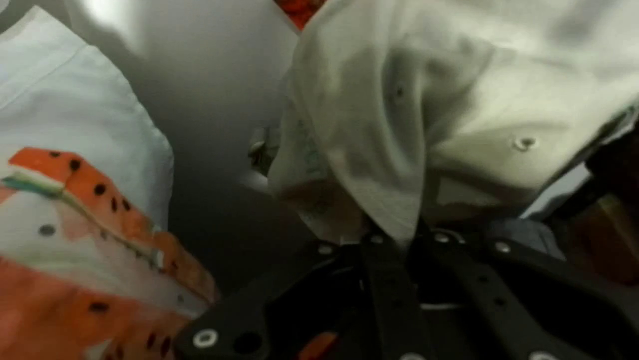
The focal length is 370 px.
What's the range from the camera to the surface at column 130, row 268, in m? Depth: 0.156 m.
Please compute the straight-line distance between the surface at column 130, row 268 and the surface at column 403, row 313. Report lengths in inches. Best guess: 4.8 in.
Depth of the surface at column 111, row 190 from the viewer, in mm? 163 mm.
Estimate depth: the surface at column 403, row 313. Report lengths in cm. I'd say 8.5 cm.
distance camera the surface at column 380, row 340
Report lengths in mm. 76 mm.
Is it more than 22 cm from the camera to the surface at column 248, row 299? Nope
